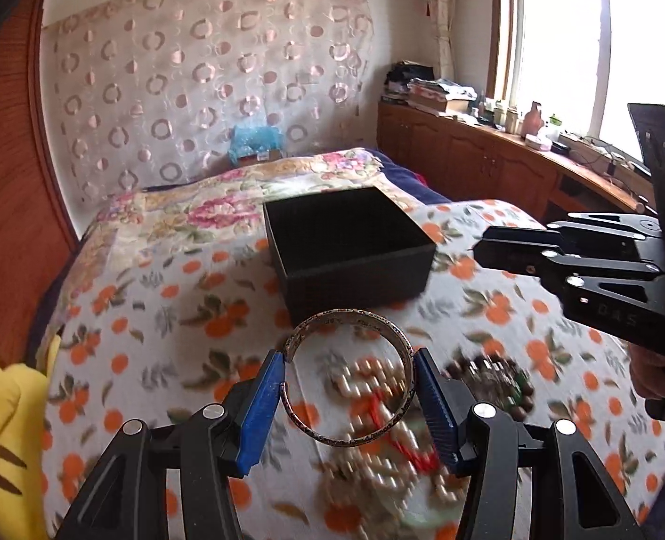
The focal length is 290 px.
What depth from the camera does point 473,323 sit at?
0.778 feet

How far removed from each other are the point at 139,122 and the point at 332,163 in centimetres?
135.9

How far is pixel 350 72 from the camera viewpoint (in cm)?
177.1

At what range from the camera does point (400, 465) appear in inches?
5.34

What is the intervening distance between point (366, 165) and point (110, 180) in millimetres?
1737

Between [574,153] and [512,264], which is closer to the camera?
[512,264]

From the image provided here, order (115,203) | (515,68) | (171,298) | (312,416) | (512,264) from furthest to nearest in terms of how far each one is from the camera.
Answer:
(515,68), (115,203), (171,298), (312,416), (512,264)

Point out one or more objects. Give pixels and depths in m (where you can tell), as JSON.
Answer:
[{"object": "bed", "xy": [171, 292], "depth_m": 0.269}, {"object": "bangle", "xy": [350, 376]}, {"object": "black box", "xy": [350, 249], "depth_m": 0.315}]

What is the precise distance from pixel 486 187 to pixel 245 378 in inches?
62.29

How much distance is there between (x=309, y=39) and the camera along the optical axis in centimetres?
153.1

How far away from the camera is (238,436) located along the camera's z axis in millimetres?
68

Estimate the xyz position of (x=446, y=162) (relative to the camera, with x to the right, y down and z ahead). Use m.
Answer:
(0.694, -0.671, 1.606)

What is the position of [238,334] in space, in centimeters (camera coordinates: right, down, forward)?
(-7.9, 5.3, 23.1)

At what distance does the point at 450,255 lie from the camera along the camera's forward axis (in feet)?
1.032

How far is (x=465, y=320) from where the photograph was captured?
9.46 inches

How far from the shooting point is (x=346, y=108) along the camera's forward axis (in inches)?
76.58

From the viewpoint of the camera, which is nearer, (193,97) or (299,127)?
(193,97)

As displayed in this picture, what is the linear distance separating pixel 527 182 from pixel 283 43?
5.704ft
